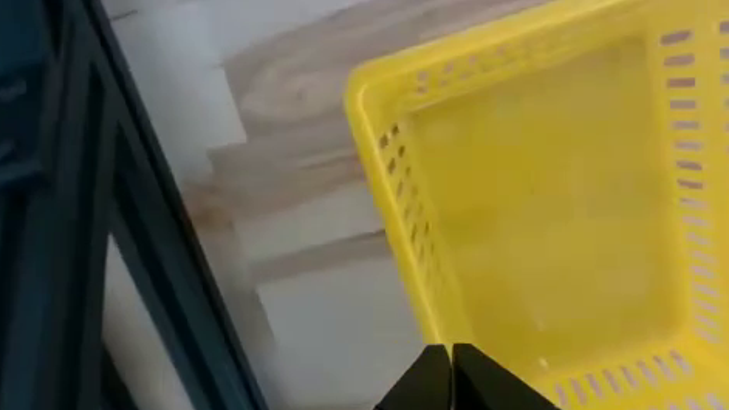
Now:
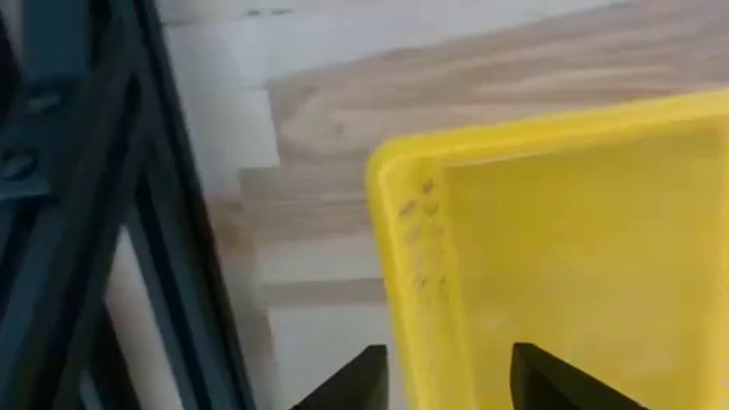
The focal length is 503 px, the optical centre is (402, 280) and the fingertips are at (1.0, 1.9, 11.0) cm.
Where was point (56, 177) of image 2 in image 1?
[41, 154]
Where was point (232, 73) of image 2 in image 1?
[187, 56]
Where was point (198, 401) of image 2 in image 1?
[206, 393]
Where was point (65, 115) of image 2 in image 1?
[36, 98]
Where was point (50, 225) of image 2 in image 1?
[44, 205]
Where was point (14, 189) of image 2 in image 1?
[1, 173]
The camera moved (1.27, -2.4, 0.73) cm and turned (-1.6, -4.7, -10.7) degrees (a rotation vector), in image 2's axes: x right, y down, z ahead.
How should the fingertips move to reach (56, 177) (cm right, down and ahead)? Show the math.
In image 1: (41, 154)
Lens distortion: small
With the camera's turn undone = (41, 154) rotated by (1.6, 4.7, 10.7) degrees = (126, 87)
Parallax in y = 87 - 177 = -90 px
Pixels from centre = 87 - 280 = -193 px
Depth = (focal length * move down - pixels from centre * move ahead) / parallax = (503 * (-2.4) - (-193) * 0.73) / (-90) = (-1207.2 - (-140.89)) / (-90) = -1066.31 / (-90) = 11.8 cm
Right of the camera = (x - centre x) * depth / focal length = (56 - 402) * 11.8 / 503 = -8.1 cm
Down from the camera = (y - centre y) * depth / focal length = (177 - 280) * 11.8 / 503 = -2.4 cm
From the fingertips = (right, down, depth) - fingertips = (-8.1, -2.4, 11.8) - (1.0, 1.9, 11.0) = (-9.1, -4.3, 0.8) cm
Would the fingertips close on that exact spot? no
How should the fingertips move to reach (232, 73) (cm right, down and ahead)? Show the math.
In image 1: (187, 56)
Lens distortion: small
With the camera's turn undone = (187, 56) rotated by (1.6, 4.7, 10.7) degrees = (277, 14)
Parallax in y = 14 - 73 = -59 px
Pixels from centre = 14 - 280 = -266 px
Depth = (focal length * move down - pixels from centre * move ahead) / parallax = (503 * (-2.4) - (-266) * 0.73) / (-59) = (-1207.2 - (-194.18)) / (-59) = -1013.02 / (-59) = 17.2 cm
Right of the camera = (x - centre x) * depth / focal length = (232 - 402) * 17.2 / 503 = -5.8 cm
Down from the camera = (y - centre y) * depth / focal length = (73 - 280) * 17.2 / 503 = -7.1 cm
From the fingertips = (right, down, depth) - fingertips = (-5.8, -7.1, 17.2) - (1.0, 1.9, 11.0) = (-6.8, -9.0, 6.2) cm
Would the fingertips close on that exact spot? no
